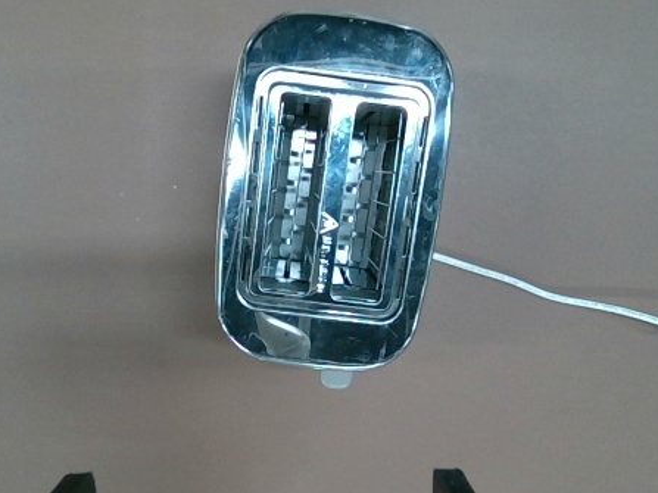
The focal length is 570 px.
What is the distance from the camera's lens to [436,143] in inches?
15.79

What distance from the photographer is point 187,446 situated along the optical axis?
600 millimetres

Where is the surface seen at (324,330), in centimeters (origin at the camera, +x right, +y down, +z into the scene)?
(-0.3, 6.1, 41.0)

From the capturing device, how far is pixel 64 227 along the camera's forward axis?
1.862 ft

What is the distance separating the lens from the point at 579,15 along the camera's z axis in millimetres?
568

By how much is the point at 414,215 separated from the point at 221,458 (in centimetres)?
36.5

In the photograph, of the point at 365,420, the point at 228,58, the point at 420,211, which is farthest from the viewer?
the point at 365,420

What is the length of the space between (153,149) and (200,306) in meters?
0.17

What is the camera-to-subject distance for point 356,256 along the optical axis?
0.49 metres

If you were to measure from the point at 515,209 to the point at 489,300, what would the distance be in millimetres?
97

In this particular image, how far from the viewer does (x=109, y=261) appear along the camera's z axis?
0.57 meters

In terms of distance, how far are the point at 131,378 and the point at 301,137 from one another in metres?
0.31

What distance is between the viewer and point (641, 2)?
22.40 inches

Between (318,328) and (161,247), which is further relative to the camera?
(161,247)

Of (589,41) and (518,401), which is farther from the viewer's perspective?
(518,401)

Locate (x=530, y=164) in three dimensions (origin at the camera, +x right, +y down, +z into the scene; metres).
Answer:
(0.201, -0.082, 0.583)

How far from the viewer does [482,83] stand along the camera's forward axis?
1.872ft

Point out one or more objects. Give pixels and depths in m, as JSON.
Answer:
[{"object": "toaster", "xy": [336, 189], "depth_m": 0.403}]
